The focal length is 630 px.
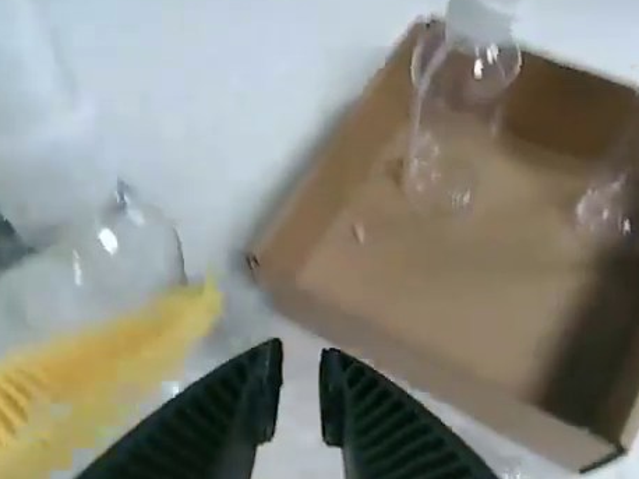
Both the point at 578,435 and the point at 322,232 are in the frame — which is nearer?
the point at 578,435

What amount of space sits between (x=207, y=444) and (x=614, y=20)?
0.357 metres

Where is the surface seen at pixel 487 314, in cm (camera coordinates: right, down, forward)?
(7.7, 3.5, 28.6)

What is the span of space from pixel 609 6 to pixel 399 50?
0.503ft

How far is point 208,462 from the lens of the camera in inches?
3.83

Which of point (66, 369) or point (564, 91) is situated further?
point (564, 91)

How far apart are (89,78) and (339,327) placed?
0.230 meters

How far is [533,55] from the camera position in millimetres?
288

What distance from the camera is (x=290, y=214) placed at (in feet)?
0.882

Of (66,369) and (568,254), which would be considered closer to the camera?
(66,369)

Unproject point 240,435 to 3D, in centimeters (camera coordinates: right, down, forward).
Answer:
(-1.4, 3.4, 11.0)

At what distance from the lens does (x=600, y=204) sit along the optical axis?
29.8 cm

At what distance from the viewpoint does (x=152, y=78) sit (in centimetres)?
37.8

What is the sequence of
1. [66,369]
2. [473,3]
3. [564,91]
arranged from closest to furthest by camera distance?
[66,369] < [473,3] < [564,91]

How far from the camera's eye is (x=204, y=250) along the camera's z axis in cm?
31.7

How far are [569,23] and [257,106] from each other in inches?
7.27

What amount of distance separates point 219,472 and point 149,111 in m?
0.303

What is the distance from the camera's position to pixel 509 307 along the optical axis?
0.286 m

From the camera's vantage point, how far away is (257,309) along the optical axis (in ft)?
0.981

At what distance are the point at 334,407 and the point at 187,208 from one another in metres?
0.226

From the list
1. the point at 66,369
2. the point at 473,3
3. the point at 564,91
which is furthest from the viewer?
the point at 564,91

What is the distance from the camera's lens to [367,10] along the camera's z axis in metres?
0.387

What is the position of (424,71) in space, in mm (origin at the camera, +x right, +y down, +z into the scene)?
(43, -68, 260)
